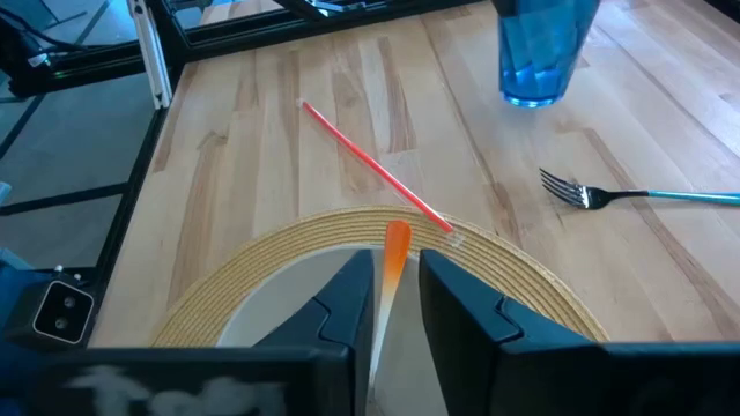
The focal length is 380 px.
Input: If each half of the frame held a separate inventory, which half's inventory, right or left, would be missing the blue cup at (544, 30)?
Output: left
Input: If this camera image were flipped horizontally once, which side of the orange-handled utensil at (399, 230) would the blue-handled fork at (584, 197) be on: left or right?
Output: left
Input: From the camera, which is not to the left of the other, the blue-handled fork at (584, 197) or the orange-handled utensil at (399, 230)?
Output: the blue-handled fork
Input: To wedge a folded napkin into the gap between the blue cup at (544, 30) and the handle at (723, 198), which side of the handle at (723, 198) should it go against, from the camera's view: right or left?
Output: left
